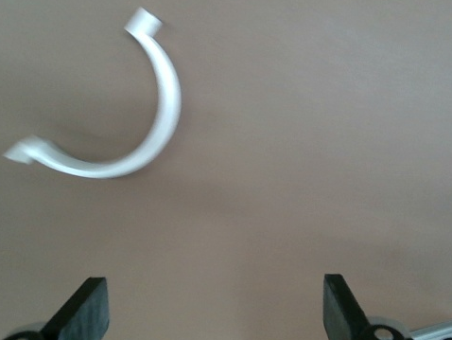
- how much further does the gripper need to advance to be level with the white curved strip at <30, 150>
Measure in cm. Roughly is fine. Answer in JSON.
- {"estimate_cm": 20}
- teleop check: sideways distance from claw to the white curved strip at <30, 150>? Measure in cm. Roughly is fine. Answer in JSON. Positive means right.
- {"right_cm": -20}
